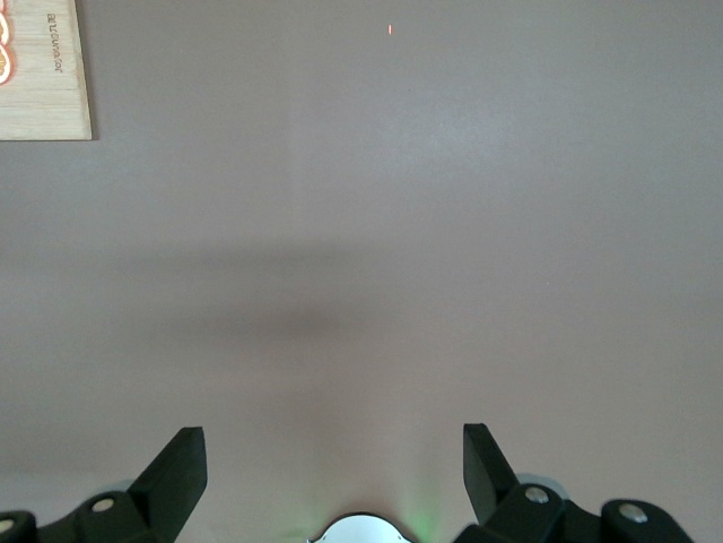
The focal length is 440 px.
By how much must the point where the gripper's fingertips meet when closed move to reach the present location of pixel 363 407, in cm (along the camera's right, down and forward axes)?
(0.9, 15.1, 52.2)

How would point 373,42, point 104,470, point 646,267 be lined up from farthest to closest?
point 104,470
point 646,267
point 373,42

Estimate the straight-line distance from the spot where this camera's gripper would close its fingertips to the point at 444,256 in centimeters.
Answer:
49.2

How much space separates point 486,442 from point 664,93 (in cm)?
64.5

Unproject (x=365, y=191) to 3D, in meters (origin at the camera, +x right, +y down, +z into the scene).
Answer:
(0.001, -0.114, 0.616)

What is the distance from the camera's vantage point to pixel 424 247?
630 millimetres

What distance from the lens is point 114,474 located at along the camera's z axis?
2.370 ft

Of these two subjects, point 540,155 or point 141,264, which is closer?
point 540,155

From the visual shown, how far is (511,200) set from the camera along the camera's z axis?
0.613 m

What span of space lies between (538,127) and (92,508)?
0.628 m

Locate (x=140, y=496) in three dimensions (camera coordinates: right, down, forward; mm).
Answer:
(-59, 58, 114)

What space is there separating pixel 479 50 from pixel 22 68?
0.609 meters

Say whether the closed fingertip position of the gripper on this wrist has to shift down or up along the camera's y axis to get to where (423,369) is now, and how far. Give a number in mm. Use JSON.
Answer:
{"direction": "down", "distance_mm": 87}

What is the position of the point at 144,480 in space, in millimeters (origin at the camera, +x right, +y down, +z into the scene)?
(-59, 55, 116)

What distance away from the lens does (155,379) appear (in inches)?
26.93

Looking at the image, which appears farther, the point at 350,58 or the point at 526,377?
the point at 526,377

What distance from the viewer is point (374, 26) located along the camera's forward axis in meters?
0.570

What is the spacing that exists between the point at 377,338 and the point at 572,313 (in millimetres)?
291

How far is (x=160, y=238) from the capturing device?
63.6 centimetres

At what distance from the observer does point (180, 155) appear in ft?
2.003

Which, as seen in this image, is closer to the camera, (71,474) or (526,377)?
(526,377)

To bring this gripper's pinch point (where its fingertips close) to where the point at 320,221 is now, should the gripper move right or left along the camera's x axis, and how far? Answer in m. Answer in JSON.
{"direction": "left", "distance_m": 0.052}

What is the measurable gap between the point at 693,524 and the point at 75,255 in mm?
1067

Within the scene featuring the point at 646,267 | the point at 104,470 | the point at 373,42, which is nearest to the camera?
the point at 373,42

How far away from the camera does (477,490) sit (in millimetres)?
133

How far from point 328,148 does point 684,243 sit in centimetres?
52.4

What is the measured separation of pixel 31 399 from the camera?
69.6cm
